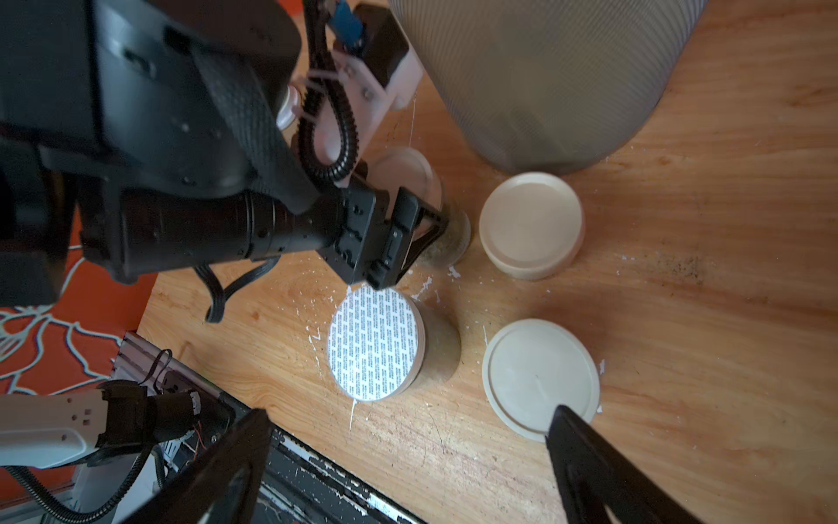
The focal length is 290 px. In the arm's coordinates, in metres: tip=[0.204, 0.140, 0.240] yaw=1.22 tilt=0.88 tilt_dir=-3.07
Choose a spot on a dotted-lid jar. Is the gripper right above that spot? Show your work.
Dotted-lid jar: pixel (376, 346)
Where the gripper would land: (501, 387)
Error right in the image ≈ -0.084 m
Error up in the image ≈ 0.027 m
Image right, in the arm's axes = (cos(yaw), sin(yaw)) = (cos(1.22), sin(1.22)) = (0.344, 0.939)
Image up, in the arm's axes = (-sin(yaw), cos(yaw)) = (-0.939, 0.344)
Move = error right × image right + error up × image up = -0.084 × (0.344, 0.939) + 0.027 × (-0.939, 0.344) = (-0.054, -0.070) m
Goal = tip + move = (0.204, 0.140) + (-0.054, -0.070) = (0.150, 0.070) m
Length of the move = √((-0.054)² + (-0.070)²) = 0.088 m
Lined up (within 0.02 m)? 0.088 ≥ 0.02, so no
